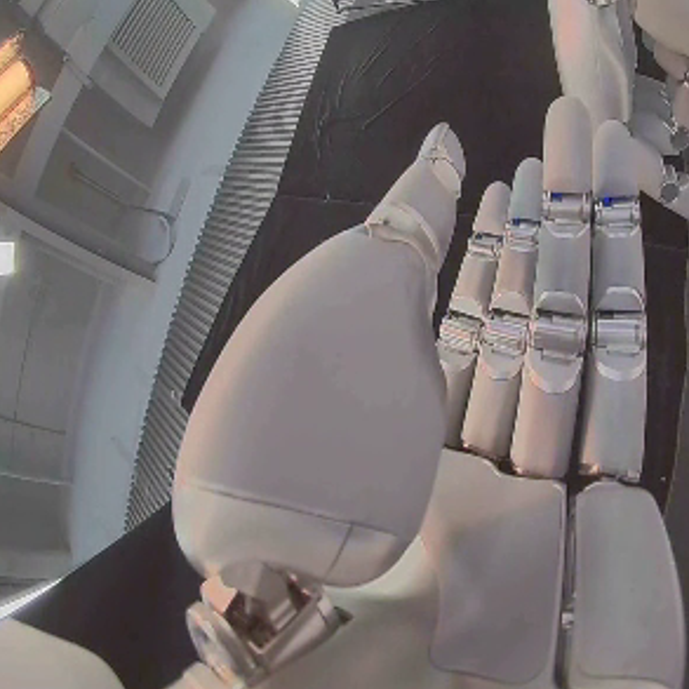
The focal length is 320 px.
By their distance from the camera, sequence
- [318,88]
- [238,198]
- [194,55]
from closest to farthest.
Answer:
[318,88] → [238,198] → [194,55]

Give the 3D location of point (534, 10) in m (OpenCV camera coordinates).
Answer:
(0.597, -0.851, 0.653)

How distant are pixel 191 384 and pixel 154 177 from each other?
1358mm

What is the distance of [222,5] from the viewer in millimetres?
1738

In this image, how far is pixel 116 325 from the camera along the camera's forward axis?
1.80m

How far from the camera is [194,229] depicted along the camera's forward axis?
159.9 centimetres

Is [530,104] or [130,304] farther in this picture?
[130,304]

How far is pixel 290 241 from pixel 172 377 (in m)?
0.86

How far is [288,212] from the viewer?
1.13 meters

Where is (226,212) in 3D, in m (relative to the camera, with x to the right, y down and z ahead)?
(-0.578, -0.482, 1.433)

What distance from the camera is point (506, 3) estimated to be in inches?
28.07

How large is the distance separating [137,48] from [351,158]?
1.73m

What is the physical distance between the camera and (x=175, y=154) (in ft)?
5.90

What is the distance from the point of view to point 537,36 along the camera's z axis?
644 millimetres

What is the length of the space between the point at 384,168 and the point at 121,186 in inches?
73.31

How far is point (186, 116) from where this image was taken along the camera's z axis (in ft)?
5.90

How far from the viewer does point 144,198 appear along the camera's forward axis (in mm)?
1872

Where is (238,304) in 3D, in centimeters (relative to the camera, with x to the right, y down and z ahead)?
(-40.3, -11.1, 118.5)

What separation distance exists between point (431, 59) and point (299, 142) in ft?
1.87

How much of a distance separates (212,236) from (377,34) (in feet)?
3.49

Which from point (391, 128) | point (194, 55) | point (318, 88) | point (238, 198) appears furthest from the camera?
point (194, 55)

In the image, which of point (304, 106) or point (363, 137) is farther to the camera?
point (304, 106)

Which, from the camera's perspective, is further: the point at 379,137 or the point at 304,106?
the point at 304,106
